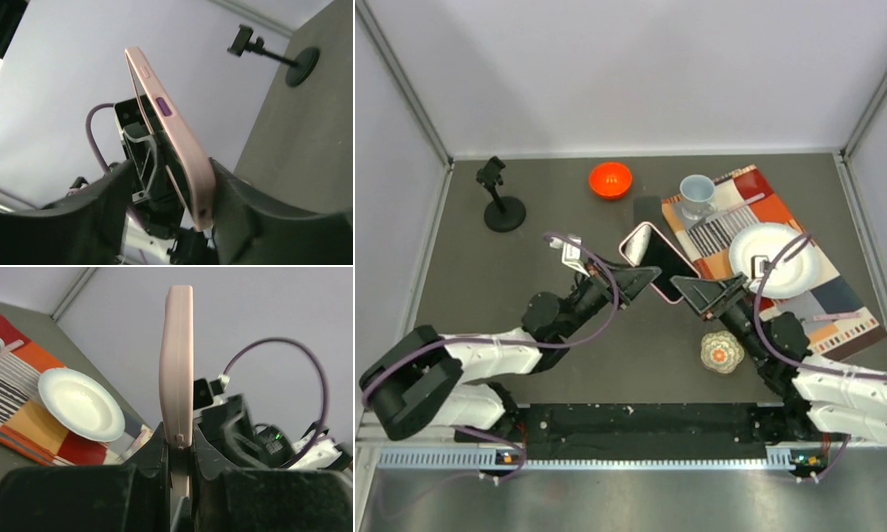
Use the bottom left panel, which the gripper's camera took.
Distance of the phone near (176,361) from the lens?
A: 7.6 cm
B: 18.3 cm
C: 11.8 cm
Answer: A: 7.6 cm
Tell me how far into the scene pixel (231,383) sits, measured from the camera.
A: 70.6 cm
B: 232.5 cm
C: 128.1 cm
Answer: A: 70.6 cm
Estimate depth: pixel (17,430).
A: 34.0 cm
B: 16.7 cm
Answer: A: 34.0 cm
Which one is closer to the lens, pixel (331,278) or pixel (65,339), in this image?
A: pixel (331,278)
B: pixel (65,339)
Answer: A: pixel (331,278)
Work out how far pixel (213,361) is from the camera's viewpoint.
A: 70.5 cm
B: 18.5 cm
C: 45.1 cm
D: 28.9 cm
Answer: A: 70.5 cm
